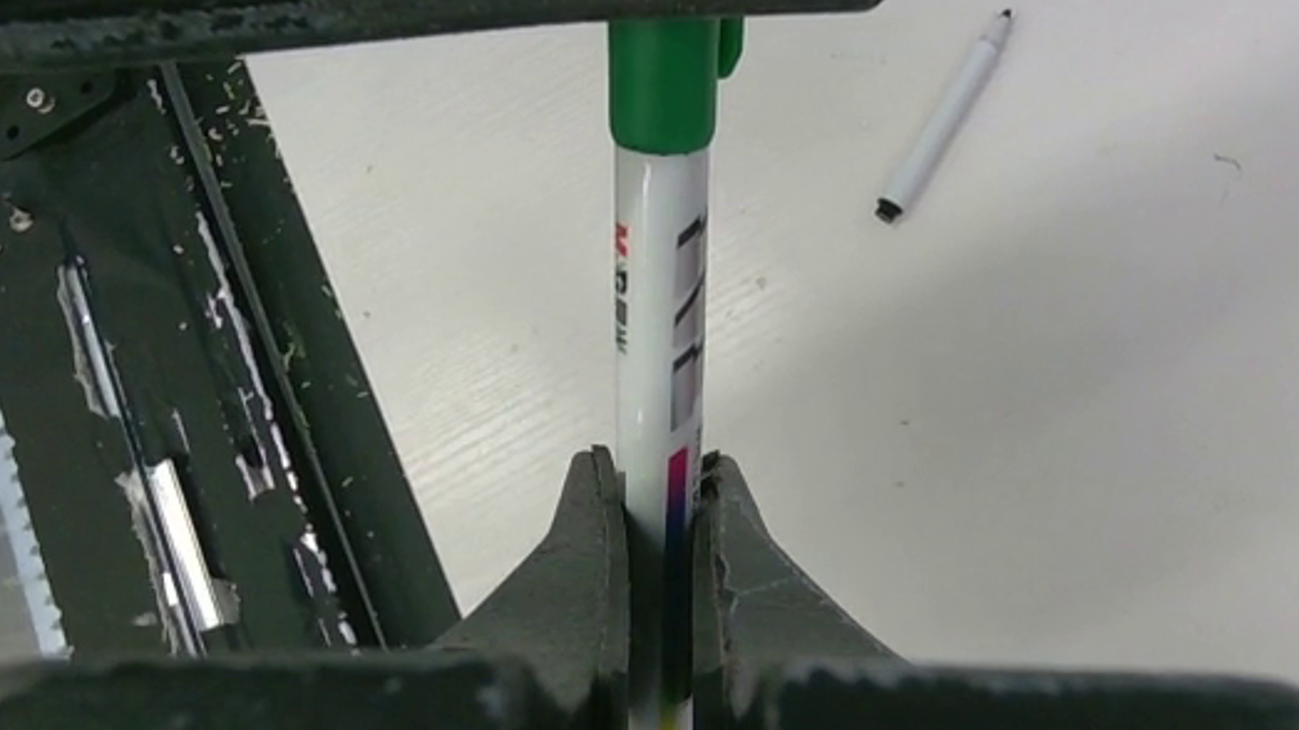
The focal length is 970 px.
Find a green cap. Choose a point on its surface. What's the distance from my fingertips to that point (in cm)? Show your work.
Where the fingertips would meet: pixel (668, 468), depth ≈ 14.9 cm
Green cap: pixel (666, 63), depth ≈ 9.2 cm
Ahead = object depth - fingertip depth = 9.2 - 14.9 = -5.7 cm
Right of the fingertips ≈ 0.1 cm
Down from the fingertips ≈ -4.5 cm
Total distance = √(ahead² + right² + down²) = √((-5.7)² + 0.1² + (-4.5)²) = 7.3 cm
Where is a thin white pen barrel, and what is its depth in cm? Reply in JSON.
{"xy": [661, 192], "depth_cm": 9.9}
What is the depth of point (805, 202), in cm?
34.7
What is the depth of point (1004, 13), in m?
0.339
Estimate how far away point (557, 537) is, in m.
0.106
